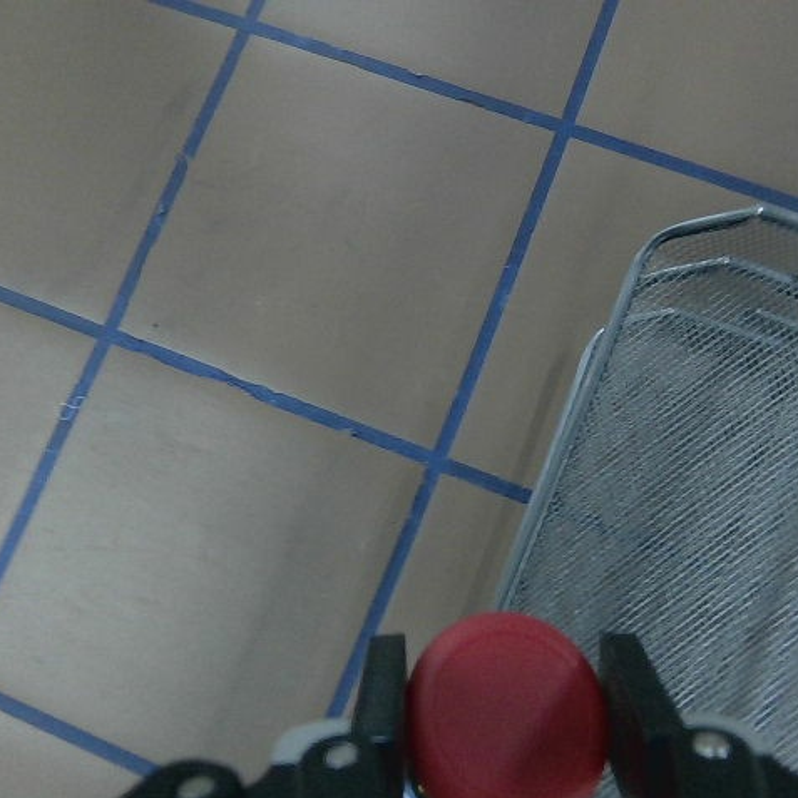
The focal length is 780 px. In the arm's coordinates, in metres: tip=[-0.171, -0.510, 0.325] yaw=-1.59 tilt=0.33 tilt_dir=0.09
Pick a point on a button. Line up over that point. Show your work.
Button: pixel (504, 716)
Going straight down, the gripper lands at: (502, 681)
Gap right in the image ~ -0.001 m
Gap up in the image ~ -0.003 m
Image right, in the arm's axes = (cos(yaw), sin(yaw)) = (cos(-1.59), sin(-1.59)) = (-0.019, -1.000)
Image up, in the arm's axes = (-sin(yaw), cos(yaw)) = (1.000, -0.019)
Move = gap right * image right + gap up * image up = -0.001 * (-0.019, -1.000) + (-0.003) * (1.000, -0.019) = (-0.003, 0.001) m
Target = tip + move = (-0.171, -0.510) + (-0.003, 0.001) = (-0.174, -0.509) m
Distance to move = sqrt((-0.003)**2 + 0.001**2) = 0.003 m
Already lined up (within 0.02 m)? 0.003 < 0.02, so yes
